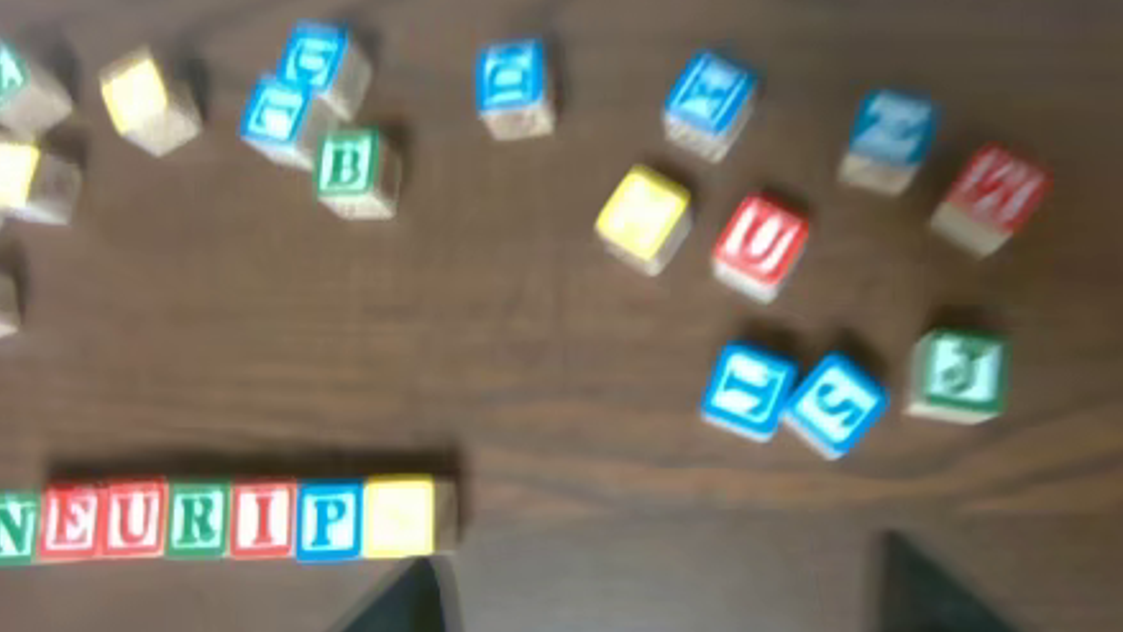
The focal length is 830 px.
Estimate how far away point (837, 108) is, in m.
0.393
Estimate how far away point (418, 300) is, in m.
0.397
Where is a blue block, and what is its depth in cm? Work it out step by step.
Location: (750, 387)
Edges: (733, 432), (761, 352)
Size in pixels = √((761 - 733)² + (432 - 352)²) = 85 px
Actual size ≈ 3.4 cm
Distance from the camera = focal length · actual size / size in pixels = 830 · 3.4 / 85 = 33.2 cm
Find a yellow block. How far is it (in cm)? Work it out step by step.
Location: (648, 208)
Edges: (621, 246), (665, 180)
Size in pixels = √((665 - 621)² + (246 - 180)²) = 79 px
Actual size ≈ 3.4 cm
Distance from the camera = focal length · actual size / size in pixels = 830 · 3.4 / 79 = 35.7 cm
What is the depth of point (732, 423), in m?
0.333
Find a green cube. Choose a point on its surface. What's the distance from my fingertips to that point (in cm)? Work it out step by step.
Where the fingertips would meet: at (634, 615), depth ≈ 9.5 cm
Green cube: at (960, 356), depth ≈ 32.8 cm
Forward = object depth - fingertip depth = 32.8 - 9.5 = 23.3 cm
Right of the fingertips ≈ 12.8 cm
Down from the fingertips ≈ -1.7 cm
Straight-line distance = √(forward² + right² + down²) = √(23.3² + 12.8² + (-1.7)²) = 26.6 cm
